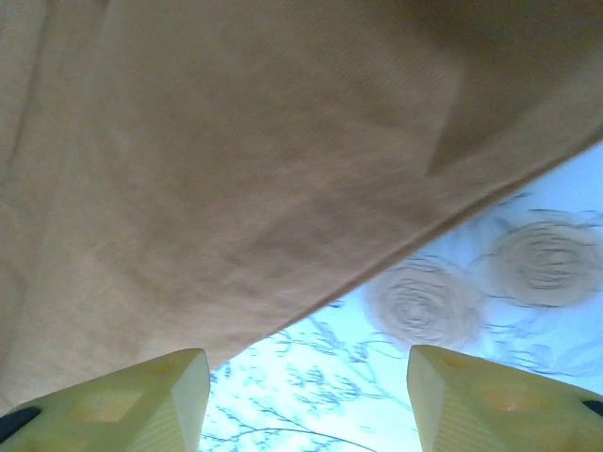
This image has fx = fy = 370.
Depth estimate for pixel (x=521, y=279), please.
107 millimeters
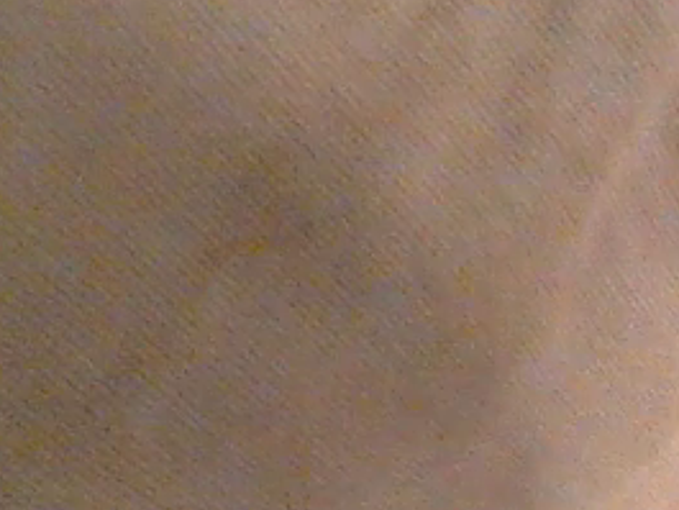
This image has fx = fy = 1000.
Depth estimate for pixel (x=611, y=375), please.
144 millimeters
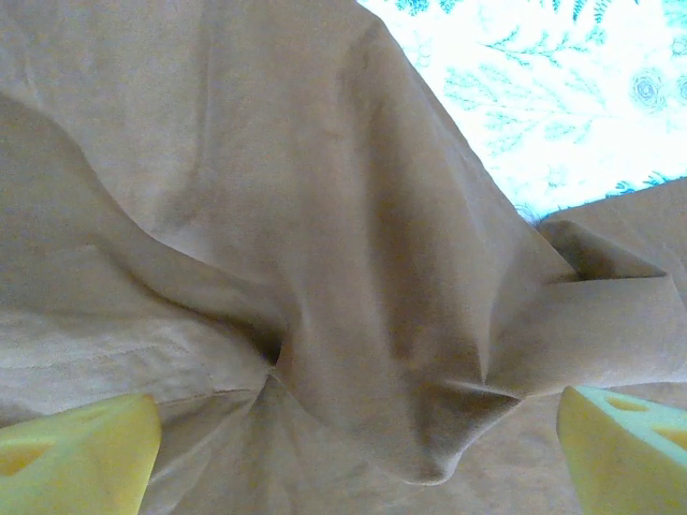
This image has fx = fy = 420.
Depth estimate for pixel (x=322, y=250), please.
268 millimeters
